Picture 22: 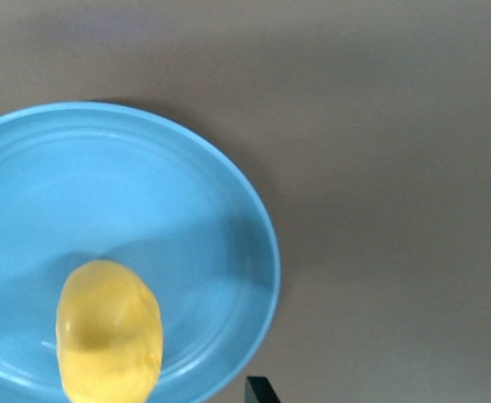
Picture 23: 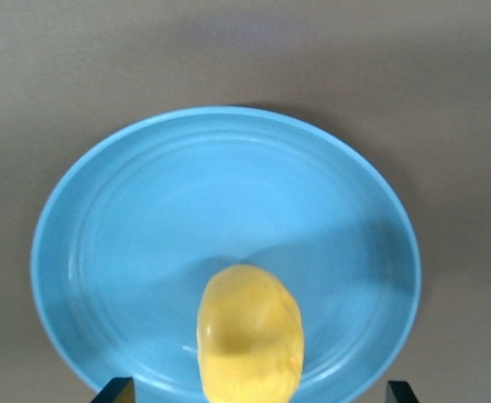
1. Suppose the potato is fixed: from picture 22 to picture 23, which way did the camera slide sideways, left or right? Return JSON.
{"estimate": "left"}
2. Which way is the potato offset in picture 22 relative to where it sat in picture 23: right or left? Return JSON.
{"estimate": "left"}
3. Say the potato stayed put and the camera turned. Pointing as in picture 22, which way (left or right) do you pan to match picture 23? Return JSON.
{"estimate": "left"}
